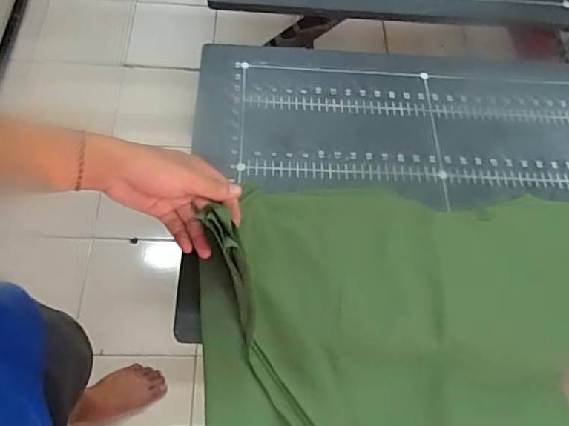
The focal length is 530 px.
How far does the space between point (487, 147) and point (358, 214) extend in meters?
0.208

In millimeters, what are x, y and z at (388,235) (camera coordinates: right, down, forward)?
(114, 21, 590)

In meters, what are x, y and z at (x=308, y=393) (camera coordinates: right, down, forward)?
(0.023, 0.167, 0.522)

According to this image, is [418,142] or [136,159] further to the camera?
[418,142]

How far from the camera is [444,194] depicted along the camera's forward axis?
64.2 centimetres

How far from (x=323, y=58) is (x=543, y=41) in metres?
0.377

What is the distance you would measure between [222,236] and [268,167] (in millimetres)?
148

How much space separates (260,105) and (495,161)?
30.7 centimetres

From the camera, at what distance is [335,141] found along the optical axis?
0.661m

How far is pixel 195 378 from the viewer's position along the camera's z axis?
1308 mm

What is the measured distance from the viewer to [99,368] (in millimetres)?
1261

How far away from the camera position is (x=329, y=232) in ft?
1.919

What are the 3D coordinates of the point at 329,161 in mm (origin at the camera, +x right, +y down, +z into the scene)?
(55, -67, 647)

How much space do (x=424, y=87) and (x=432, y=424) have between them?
0.412 metres

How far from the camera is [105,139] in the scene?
474 millimetres

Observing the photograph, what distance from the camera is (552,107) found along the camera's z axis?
70.0 centimetres

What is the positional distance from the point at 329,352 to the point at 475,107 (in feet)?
1.247

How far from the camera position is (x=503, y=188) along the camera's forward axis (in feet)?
2.133

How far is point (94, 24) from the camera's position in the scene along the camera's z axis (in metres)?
1.667

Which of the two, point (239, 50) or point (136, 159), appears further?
point (239, 50)
